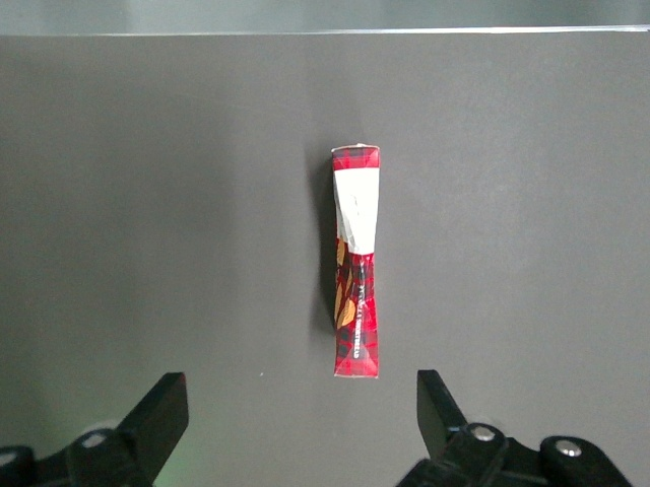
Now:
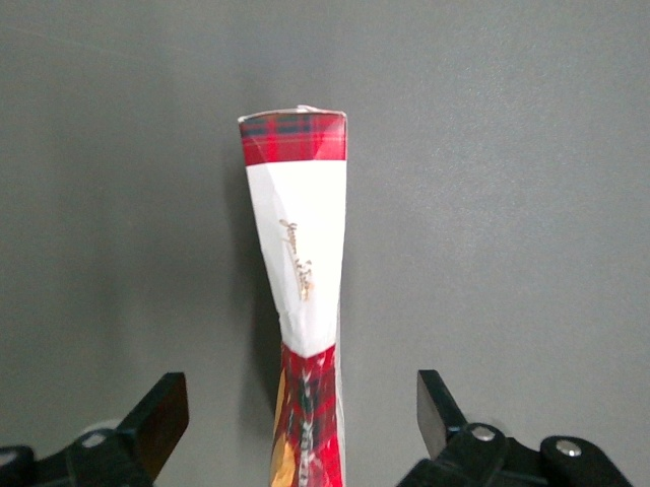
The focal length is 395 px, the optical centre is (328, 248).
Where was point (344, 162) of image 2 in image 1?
[378, 169]
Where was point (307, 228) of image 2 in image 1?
[362, 197]
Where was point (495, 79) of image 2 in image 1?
[462, 119]
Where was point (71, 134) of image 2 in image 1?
[220, 150]
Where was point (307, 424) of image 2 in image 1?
[360, 287]
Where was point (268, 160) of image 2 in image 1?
[345, 168]
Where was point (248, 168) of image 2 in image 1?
[335, 171]
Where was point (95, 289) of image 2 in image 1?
[228, 240]
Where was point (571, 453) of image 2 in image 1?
on the gripper
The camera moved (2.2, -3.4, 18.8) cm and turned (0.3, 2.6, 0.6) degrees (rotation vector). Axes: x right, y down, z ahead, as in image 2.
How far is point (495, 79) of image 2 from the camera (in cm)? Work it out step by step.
Same point in image 1: (462, 119)
Lens distortion: small
Corrected for the turn = (462, 119) rotated by (-0.3, -2.6, -0.6) degrees = (441, 122)
Disparity in x = 441 - 495 = -54 px
Pixels from centre = 441 - 328 = 113 px
Depth = (focal length * move right - pixels from centre * move ahead) / disparity = (395 * 2.2 - 113 * 18.8) / (-54) = (869 - 2124.4) / (-54) = -1255.4 / (-54) = 23.2 cm
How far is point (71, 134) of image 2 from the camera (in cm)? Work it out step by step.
Same point in image 1: (220, 150)
Lens distortion: small
Corrected for the turn = (220, 150) rotated by (-0.3, -2.6, -0.6) degrees = (200, 152)
Disparity in x = 200 - 71 = 129 px
Pixels from centre = 200 - 328 = -128 px
Depth = (focal length * move right - pixels from centre * move ahead) / disparity = (395 * 2.2 - (-128) * 18.8) / 129 = (869 - (-2406.4)) / 129 = 3275.4 / 129 = 25.4 cm
